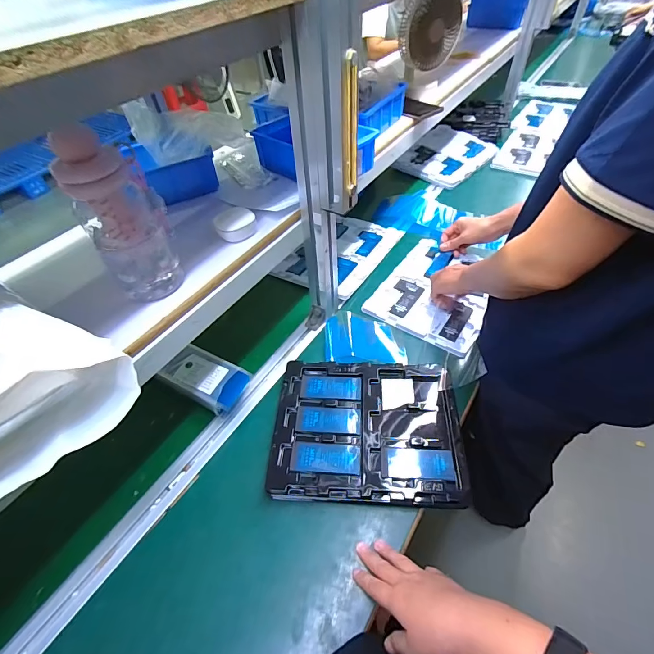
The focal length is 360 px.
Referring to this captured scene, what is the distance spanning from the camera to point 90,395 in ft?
1.160

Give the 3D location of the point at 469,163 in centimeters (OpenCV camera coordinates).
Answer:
(44.3, -50.7, 111.8)

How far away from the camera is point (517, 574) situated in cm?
103.4

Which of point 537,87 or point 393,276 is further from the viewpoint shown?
point 537,87

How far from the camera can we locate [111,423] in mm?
333

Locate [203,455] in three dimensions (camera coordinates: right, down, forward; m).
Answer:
(-0.191, 0.198, 0.557)

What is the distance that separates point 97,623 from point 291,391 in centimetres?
36.5

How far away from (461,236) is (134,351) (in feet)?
2.239

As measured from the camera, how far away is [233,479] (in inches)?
20.66

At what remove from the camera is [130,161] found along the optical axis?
1.283 feet

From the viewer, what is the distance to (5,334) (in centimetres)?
27.9

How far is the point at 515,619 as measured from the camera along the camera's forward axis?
0.982 feet

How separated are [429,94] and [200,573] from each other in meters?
1.078

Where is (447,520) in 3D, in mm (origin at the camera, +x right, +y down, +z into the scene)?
(370, 595, 1105)

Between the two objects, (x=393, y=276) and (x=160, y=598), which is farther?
(x=393, y=276)

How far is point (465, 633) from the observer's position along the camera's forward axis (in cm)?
30.8

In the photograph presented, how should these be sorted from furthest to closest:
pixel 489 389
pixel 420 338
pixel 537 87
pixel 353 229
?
1. pixel 537 87
2. pixel 353 229
3. pixel 420 338
4. pixel 489 389

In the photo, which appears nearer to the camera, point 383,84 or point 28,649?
point 28,649

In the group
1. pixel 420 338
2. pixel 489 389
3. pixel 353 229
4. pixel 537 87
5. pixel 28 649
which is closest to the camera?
pixel 28 649

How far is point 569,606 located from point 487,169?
1542 mm

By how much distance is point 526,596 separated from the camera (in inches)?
39.84

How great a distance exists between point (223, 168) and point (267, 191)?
4.76 inches

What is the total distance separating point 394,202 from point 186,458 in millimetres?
849
